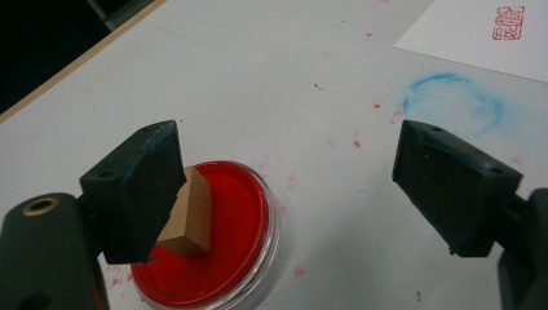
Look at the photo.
1. Tell me the distance from the viewpoint to pixel [325, 189]. Report lengths in centimeters. A rough figure will do. Write numbers in words.
fifteen centimetres
2. Compute the depth of pixel [253, 85] in camera coordinates. Report lengths in centimeters. A rough figure will do. Write numbers in words.
twenty-two centimetres
3. Pixel [467, 291] further away than pixel [252, 23]? Answer yes or no.
no
4. Report the depth value at pixel [314, 23]. Report lengths in centimeters. A rough figure will do. Write numbers in words.
twenty-four centimetres
5. Find the depth of pixel [279, 224]. Report lengths in centimeters. A rough figure will do. Write numbers in words.
fourteen centimetres
6. How far away from the viewer does pixel [67, 23] sit (centimeters)? A rough figure will do. Write numbers in words.
one hundred thirty-six centimetres
7. I want to know how far pixel [467, 291] is from pixel [279, 224]. Report lengths in centimeters. A rough figure will do. Write numbers in words.
eight centimetres
